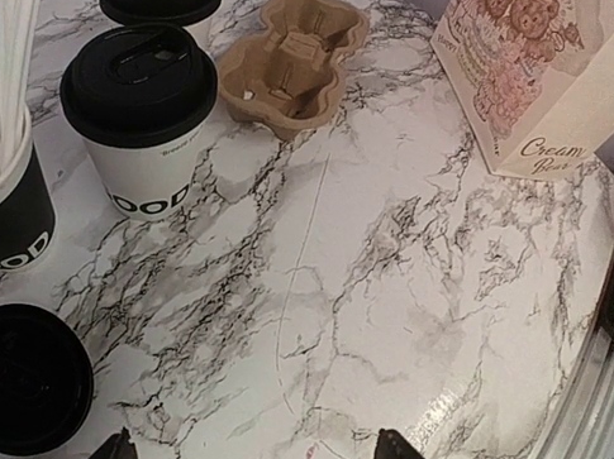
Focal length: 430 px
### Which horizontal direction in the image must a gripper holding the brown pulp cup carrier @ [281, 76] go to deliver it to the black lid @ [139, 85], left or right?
left

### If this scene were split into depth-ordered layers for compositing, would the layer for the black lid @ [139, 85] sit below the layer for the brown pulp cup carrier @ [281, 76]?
no

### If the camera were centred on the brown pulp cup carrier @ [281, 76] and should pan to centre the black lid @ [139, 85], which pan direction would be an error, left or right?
right

